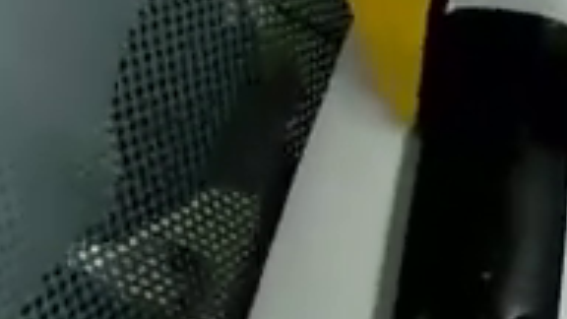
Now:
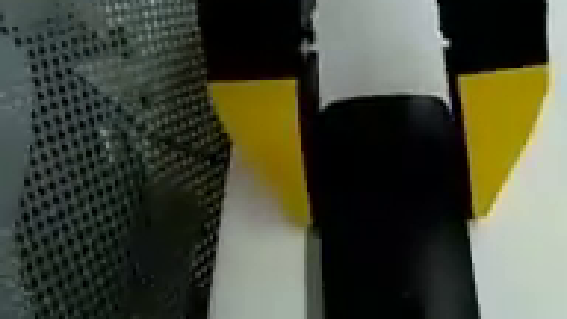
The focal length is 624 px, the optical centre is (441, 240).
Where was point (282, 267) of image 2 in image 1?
[375, 161]
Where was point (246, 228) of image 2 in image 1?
[347, 114]
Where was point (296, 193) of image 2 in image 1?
[407, 88]
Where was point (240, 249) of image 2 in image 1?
[336, 134]
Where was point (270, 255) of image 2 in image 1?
[366, 146]
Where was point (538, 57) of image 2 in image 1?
out of view
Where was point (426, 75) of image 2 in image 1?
out of view
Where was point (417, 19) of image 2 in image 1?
out of view
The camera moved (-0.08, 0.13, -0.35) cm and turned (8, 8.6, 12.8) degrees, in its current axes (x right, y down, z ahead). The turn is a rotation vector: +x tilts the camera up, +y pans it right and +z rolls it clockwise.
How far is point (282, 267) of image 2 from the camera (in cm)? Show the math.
Match in image 1: (375, 161)
Lens distortion: small
Corrected for the turn = (375, 161) rotated by (-8, -8.6, -12.8) degrees = (273, 275)
Shift in x = 273 - 282 = -9 px, too small to triangulate
Depth by eye: about 16.3 cm
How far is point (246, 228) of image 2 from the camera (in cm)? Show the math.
Match in image 1: (347, 114)
Lens distortion: too large to triangulate
Depth by eye: about 16.7 cm
